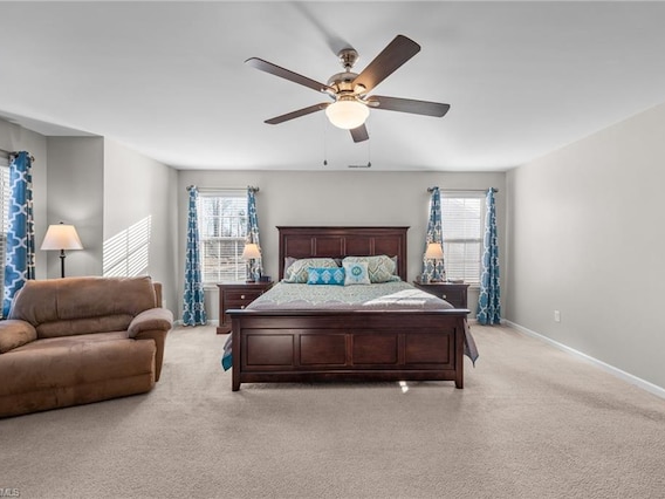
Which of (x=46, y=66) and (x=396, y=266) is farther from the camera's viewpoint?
(x=396, y=266)

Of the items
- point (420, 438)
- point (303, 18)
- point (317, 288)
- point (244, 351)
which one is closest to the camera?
point (303, 18)

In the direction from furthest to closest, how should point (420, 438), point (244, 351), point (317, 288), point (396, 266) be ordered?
point (396, 266) > point (317, 288) > point (244, 351) > point (420, 438)

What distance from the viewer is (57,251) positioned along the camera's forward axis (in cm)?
417

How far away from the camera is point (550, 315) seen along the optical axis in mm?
4502

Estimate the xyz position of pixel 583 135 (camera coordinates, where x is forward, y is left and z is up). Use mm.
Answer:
(3790, -2834, 1286)

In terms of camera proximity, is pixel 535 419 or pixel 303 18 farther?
pixel 535 419

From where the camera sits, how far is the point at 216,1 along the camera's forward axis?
180 centimetres

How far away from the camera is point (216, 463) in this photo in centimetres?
209

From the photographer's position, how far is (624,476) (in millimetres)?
1899

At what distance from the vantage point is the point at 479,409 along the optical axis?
2703 mm

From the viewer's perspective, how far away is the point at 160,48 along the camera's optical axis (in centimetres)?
222

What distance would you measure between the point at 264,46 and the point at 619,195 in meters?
3.60

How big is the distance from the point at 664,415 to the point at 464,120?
296cm

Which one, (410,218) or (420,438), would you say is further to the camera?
(410,218)

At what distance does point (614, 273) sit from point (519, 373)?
142 centimetres

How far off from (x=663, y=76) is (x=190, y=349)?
17.3 feet

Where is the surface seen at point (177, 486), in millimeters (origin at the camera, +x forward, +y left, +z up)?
(1893, 835, -1281)

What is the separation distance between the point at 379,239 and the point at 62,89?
4.09 metres

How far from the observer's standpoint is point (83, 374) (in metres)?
2.81

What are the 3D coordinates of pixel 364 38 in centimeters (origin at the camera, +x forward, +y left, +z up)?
(207, -20, 127)

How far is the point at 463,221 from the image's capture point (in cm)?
577

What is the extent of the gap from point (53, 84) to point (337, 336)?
3.09 metres
